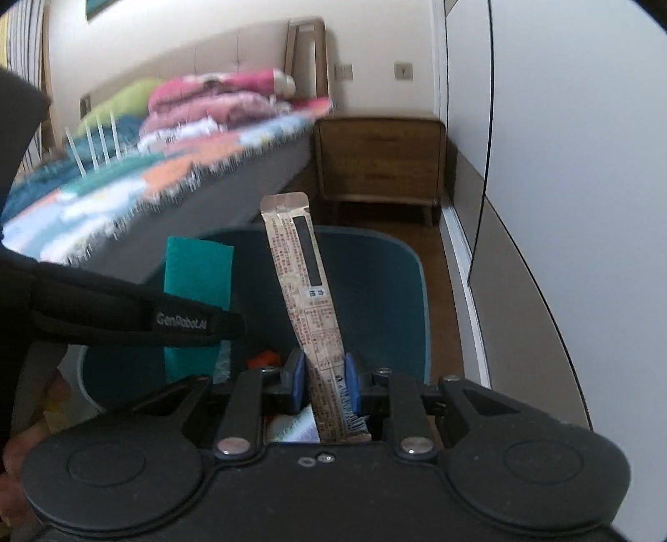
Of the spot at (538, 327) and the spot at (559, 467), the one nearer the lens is the spot at (559, 467).
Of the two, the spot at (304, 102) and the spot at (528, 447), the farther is the spot at (304, 102).
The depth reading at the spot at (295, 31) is 41.4in.
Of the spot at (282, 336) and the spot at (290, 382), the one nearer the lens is the spot at (290, 382).
